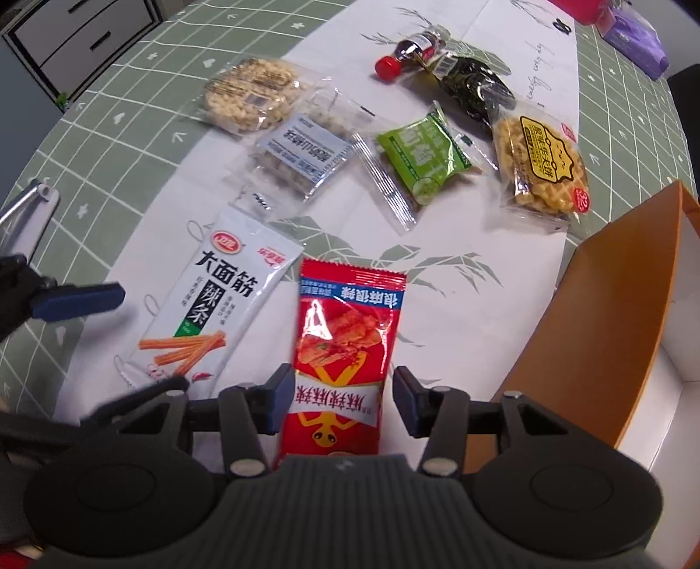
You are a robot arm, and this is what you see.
Query: Work out whether the red snack packet seen at <345, 350> or pixel <137, 88> is the more distant one.
Result: Pixel <137, 88>.
Query: Depth to the white packet seen at <218, 307>, please.
Result: 0.189 m.
Query: Give the depth of the orange box seen at <621, 333> relative to the camera.
Result: 0.104 m.
Query: In three-dimensional space, how far apart are the white packet seen at <218, 307> and pixel <543, 468>?
Result: 0.182 m.
